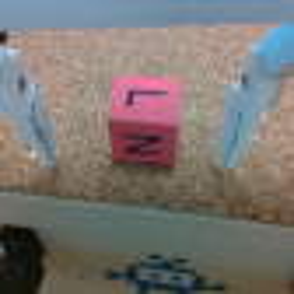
- Set the gripper width for the small pink cube: how wide is it? Spell it out.
- three centimetres
- From where this photo was taken, how far away is the small pink cube? Spell it out.
- eighteen centimetres
